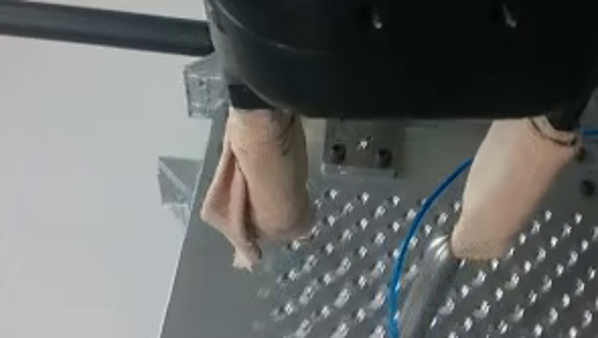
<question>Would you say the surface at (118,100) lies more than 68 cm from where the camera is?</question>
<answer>yes</answer>
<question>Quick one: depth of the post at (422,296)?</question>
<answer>roughly 20 cm</answer>
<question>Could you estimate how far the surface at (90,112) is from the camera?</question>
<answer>roughly 111 cm</answer>
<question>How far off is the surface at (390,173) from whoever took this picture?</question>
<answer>roughly 40 cm</answer>
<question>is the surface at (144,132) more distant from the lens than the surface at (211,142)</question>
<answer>yes</answer>
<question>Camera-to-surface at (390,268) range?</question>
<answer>roughly 36 cm</answer>
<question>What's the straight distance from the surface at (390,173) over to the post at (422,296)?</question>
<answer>roughly 20 cm</answer>
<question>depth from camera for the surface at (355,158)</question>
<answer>roughly 40 cm</answer>
